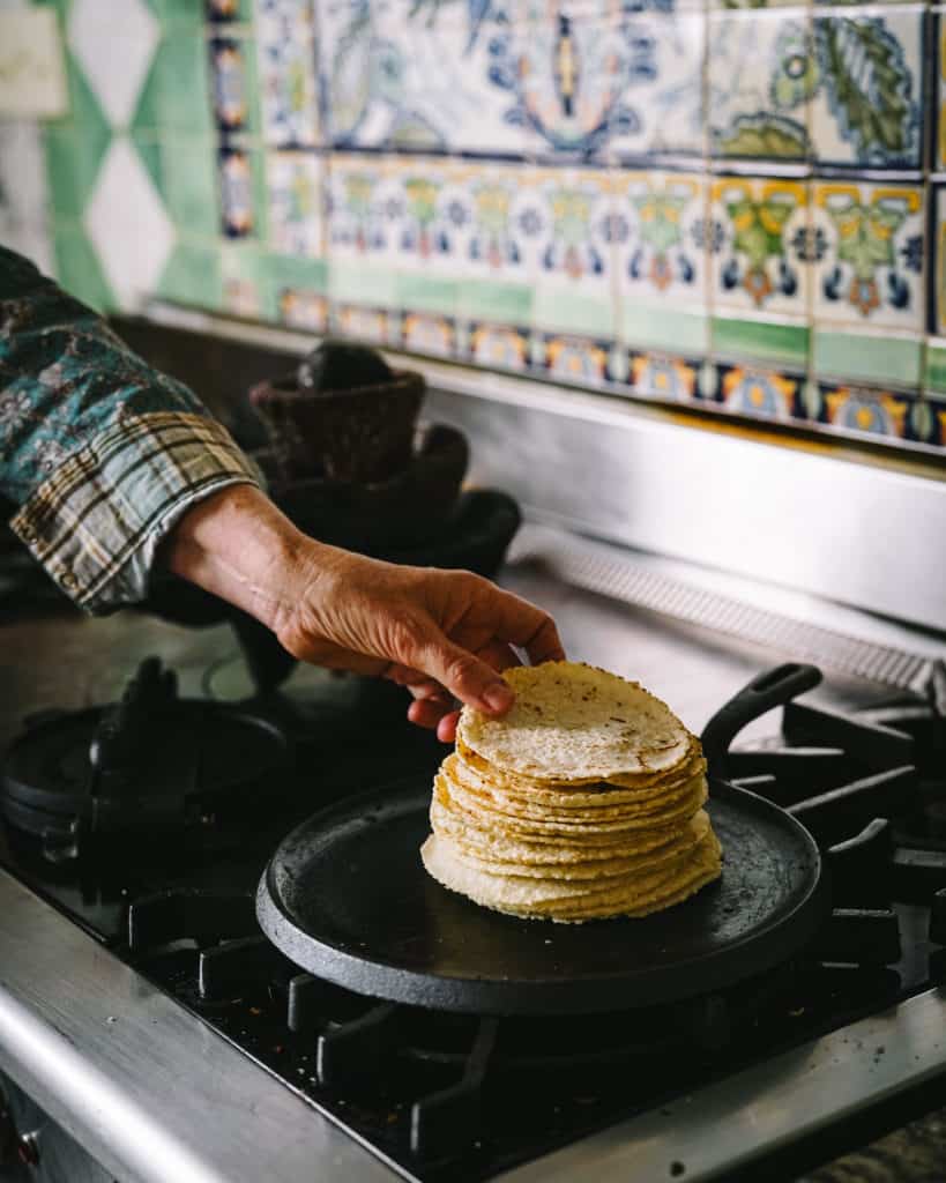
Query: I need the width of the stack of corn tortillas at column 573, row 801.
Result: ~0.13 metres
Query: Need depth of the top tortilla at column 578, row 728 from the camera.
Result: ~1.34 metres
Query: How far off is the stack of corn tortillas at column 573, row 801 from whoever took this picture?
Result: ~1.27 metres
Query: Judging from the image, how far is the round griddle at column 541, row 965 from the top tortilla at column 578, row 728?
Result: ~0.14 metres
